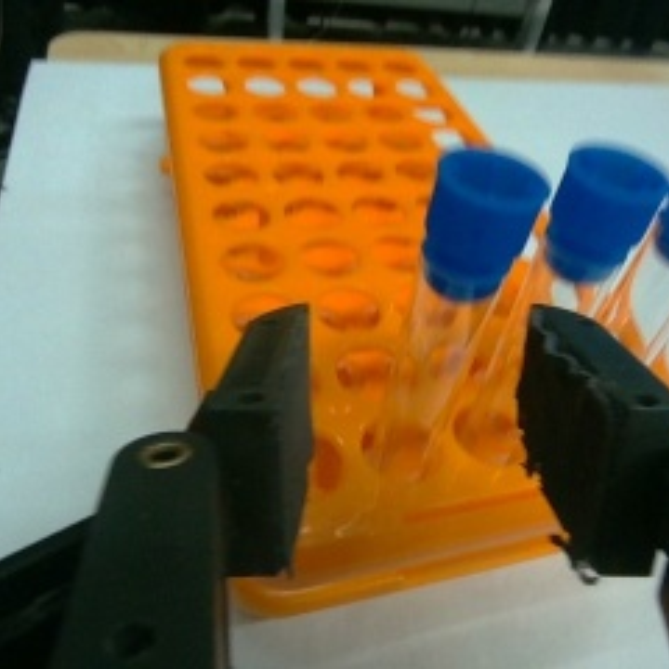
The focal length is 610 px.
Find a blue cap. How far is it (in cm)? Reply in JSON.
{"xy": [491, 190], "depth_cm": 8.8}
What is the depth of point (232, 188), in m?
0.20
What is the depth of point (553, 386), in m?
0.09
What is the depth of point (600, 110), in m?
0.41
